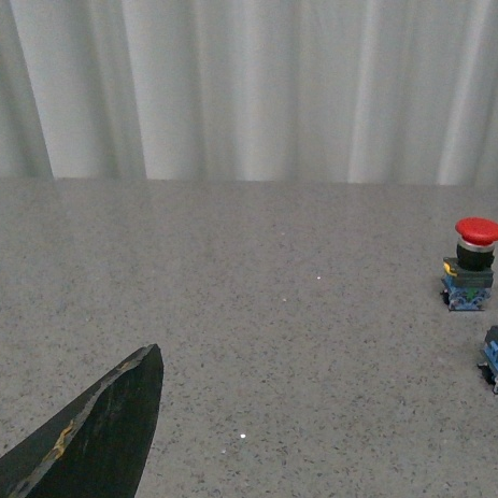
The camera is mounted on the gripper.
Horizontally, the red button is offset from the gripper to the right.
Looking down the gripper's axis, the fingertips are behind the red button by twenty-three centimetres.
